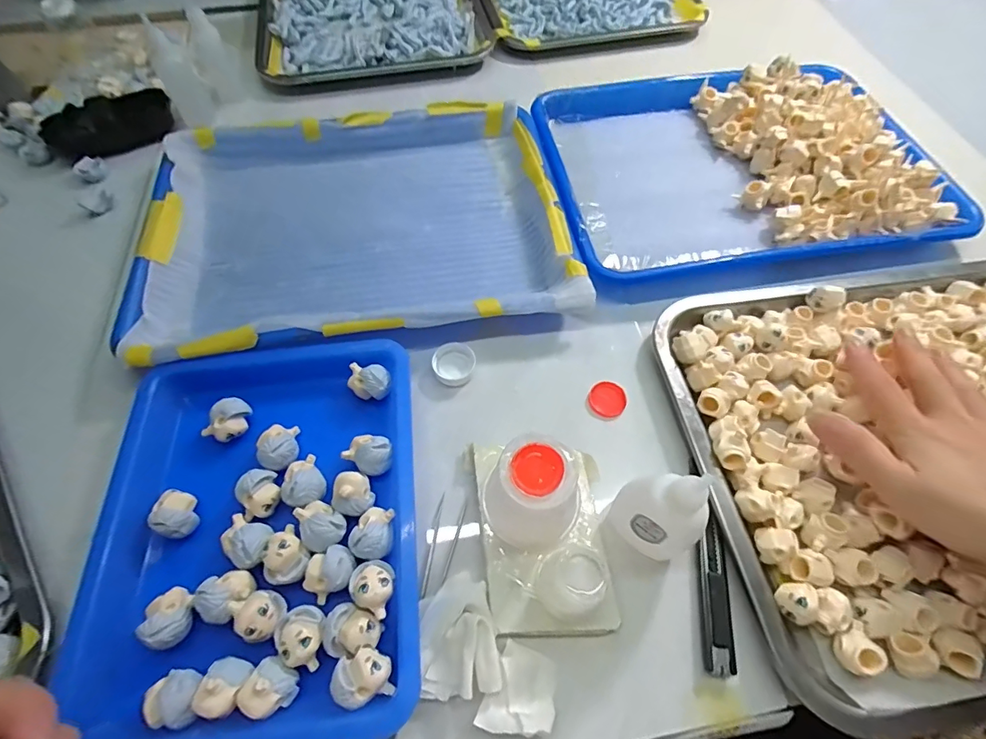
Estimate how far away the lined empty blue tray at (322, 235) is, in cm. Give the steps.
Endpoints: (111, 336), (587, 273)
Real size ≈ 40.0 cm
Size in pixels = √((587 − 111)² + (336 − 273)²) = 480 px
Focal length ≈ 460 px
Depth = focal length × real size ÷ size in pixels = 460 × 40.0 ÷ 480 = 38.3 cm
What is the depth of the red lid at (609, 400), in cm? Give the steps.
Endpoints: (586, 400), (627, 400)
Real size ≈ 2.8 cm
Size in pixels = 627 − 586 = 41 px
Depth = focal length × real size ÷ size in pixels = 460 × 2.8 ÷ 41 = 31.4 cm
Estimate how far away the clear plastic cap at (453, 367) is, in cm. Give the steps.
Endpoints: (453, 342), (453, 387)
Real size ≈ 3.3 cm
Size in pixels = 387 − 342 = 45 px
Depth = focal length × real size ÷ size in pixels = 460 × 3.3 ÷ 45 = 33.7 cm
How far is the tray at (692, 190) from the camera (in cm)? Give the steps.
Endpoints: (578, 233), (966, 192)
Real size ≈ 35.0 cm
Size in pixels = √((966 − 578)² + (233 − 192)²) = 390 px
Depth = focal length × real size ÷ size in pixels = 460 × 35.0 ÷ 390 = 41.3 cm
